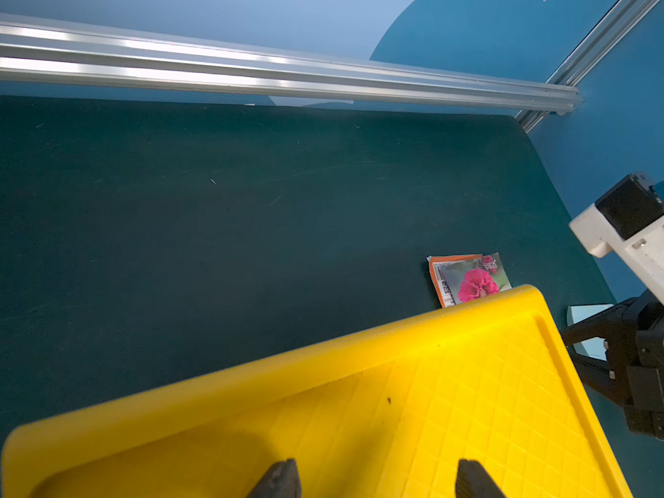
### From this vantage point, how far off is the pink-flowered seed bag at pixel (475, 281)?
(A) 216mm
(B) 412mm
B

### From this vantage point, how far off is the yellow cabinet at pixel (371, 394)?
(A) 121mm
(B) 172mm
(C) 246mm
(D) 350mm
A

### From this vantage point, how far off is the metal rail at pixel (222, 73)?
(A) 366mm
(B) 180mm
A

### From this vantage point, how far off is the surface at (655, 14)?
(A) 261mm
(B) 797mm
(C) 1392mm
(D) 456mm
D

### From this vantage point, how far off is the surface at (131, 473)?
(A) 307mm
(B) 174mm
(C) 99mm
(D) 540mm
C

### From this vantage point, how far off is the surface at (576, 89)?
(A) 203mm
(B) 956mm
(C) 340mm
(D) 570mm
D

